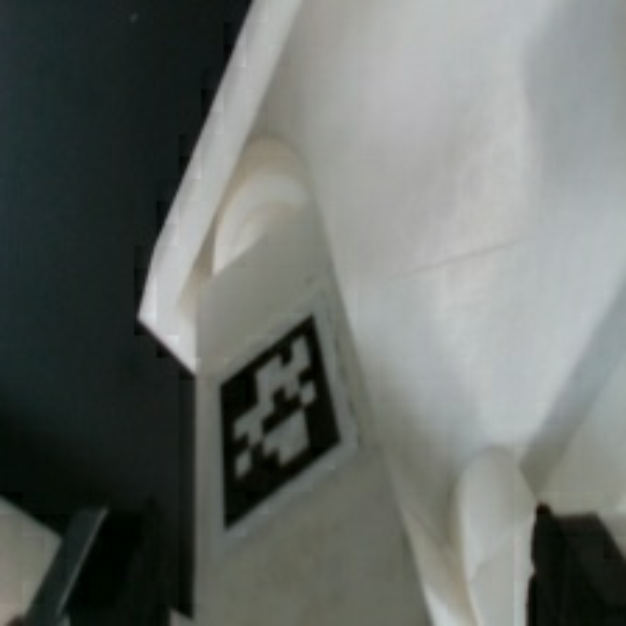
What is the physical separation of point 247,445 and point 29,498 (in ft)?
0.400

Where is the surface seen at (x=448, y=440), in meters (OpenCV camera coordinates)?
(0.052, 0.029, 0.175)

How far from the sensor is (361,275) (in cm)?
15.2

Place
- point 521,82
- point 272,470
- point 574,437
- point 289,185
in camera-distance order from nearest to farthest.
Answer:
point 272,470
point 289,185
point 521,82
point 574,437

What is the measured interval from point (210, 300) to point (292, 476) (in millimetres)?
37

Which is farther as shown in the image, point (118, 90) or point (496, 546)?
point (496, 546)

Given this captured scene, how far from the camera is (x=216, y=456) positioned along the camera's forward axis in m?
0.072

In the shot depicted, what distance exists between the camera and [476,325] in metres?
0.165

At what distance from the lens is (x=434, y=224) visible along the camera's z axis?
6.00 inches

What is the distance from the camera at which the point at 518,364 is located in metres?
0.173

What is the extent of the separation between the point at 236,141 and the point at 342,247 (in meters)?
0.052

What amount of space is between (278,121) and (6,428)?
0.106 m

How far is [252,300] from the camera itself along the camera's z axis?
88 millimetres

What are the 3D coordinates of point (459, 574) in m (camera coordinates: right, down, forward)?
(0.055, 0.058, 0.170)

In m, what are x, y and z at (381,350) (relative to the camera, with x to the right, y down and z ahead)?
(0.023, 0.009, 0.160)

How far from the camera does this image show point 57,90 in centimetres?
12.5

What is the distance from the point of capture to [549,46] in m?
0.145

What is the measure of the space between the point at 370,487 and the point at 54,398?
0.418ft

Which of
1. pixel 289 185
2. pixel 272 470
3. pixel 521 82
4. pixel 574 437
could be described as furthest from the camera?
pixel 574 437

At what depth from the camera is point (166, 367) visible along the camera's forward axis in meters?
0.150

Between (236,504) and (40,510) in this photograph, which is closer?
(236,504)

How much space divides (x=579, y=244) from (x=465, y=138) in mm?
55

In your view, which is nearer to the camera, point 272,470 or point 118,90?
point 272,470
